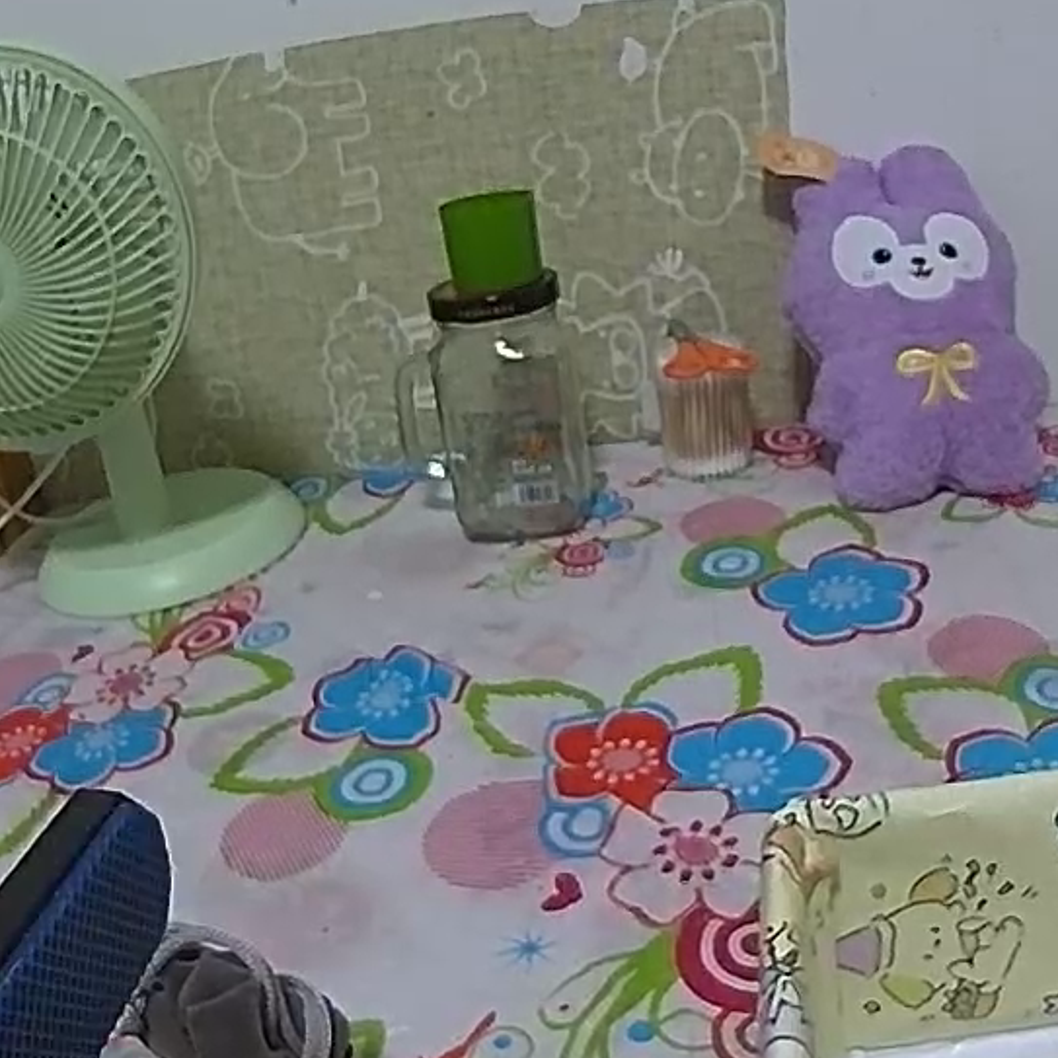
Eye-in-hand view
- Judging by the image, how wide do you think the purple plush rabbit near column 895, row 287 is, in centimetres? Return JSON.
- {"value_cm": 11.9}
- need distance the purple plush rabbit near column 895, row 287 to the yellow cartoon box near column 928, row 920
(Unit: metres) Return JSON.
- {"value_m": 0.438}
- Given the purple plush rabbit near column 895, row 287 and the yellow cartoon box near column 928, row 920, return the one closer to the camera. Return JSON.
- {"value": "yellow cartoon box"}
